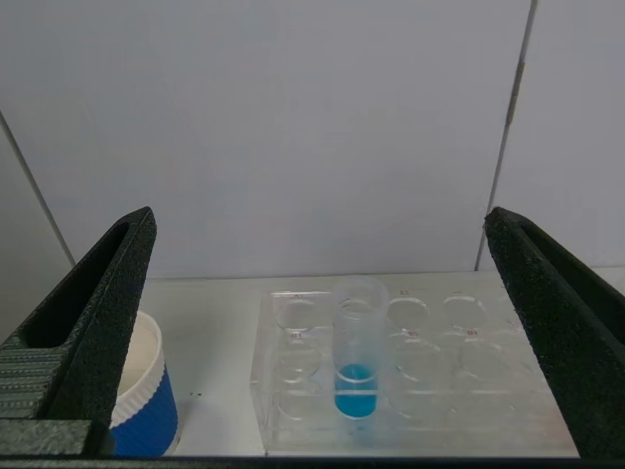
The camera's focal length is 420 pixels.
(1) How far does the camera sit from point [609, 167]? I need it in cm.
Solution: 36.5 cm
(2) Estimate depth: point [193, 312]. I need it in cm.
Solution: 41.8 cm
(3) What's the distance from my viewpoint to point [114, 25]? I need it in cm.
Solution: 29.9 cm
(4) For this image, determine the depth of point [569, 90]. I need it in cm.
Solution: 32.5 cm
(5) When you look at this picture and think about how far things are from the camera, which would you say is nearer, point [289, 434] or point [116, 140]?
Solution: point [289, 434]
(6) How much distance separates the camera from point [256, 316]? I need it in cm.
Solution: 40.6 cm
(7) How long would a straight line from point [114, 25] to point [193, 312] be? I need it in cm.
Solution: 26.4 cm
